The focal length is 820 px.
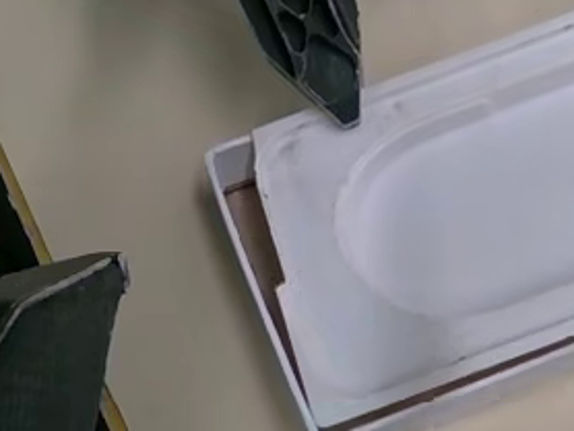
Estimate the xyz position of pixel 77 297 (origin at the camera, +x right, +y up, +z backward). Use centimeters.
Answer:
(-2.2, -0.9, -8.7)

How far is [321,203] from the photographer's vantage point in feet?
0.725

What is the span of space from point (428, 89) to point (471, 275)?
2.11 inches

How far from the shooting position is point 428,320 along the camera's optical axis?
21.0 centimetres

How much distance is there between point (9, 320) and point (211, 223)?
0.171m

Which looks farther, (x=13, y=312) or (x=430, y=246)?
(x=430, y=246)

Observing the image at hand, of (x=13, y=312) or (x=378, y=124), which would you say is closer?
(x=13, y=312)

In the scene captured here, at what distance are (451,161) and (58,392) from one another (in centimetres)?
15.9

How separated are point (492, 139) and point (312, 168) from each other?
0.164 feet

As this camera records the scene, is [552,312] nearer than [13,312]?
No

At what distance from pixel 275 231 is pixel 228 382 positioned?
0.042m

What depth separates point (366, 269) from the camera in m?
0.215

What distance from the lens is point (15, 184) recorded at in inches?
10.66

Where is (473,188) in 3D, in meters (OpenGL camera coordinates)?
(0.050, 0.007, -0.215)

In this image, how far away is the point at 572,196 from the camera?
20.7 cm

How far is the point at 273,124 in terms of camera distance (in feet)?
0.768

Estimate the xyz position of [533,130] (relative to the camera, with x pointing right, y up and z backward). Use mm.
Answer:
(67, 23, -217)

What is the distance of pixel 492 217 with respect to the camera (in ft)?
0.694

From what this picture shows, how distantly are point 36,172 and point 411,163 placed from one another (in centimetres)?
12.1

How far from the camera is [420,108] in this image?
223mm

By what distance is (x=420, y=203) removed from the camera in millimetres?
218
